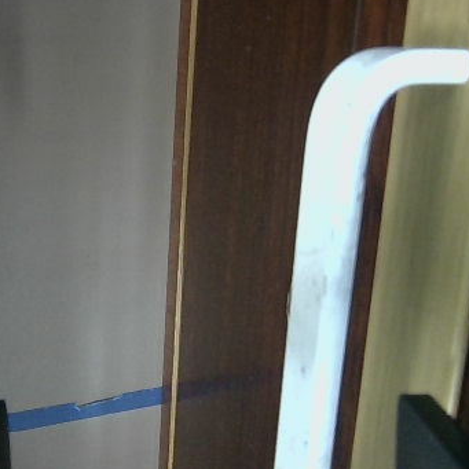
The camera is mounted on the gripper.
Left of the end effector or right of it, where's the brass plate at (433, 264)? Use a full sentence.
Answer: Aligning the TCP with the brass plate at (433, 264) requires a shift to the right.
